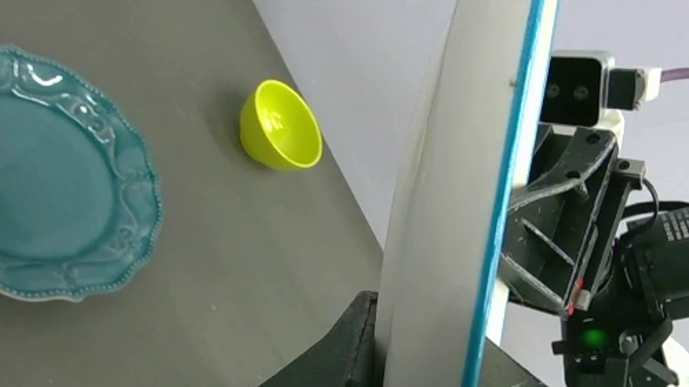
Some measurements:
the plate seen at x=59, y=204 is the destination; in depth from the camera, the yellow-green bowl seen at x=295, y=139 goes closer
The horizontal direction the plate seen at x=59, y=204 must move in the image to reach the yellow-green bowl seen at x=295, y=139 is right.
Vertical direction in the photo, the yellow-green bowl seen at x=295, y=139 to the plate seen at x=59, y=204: down.
